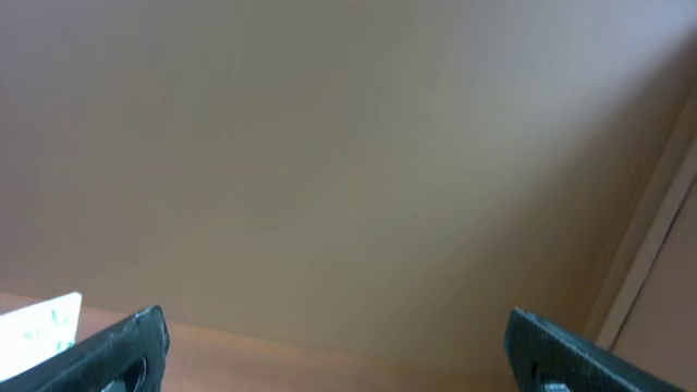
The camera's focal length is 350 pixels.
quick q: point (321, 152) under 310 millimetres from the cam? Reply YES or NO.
NO
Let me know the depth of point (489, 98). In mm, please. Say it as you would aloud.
Five hundred eighty-one millimetres
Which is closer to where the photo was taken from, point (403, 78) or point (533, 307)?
Point (403, 78)
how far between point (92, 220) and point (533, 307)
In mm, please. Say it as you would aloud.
Eight hundred twenty-six millimetres
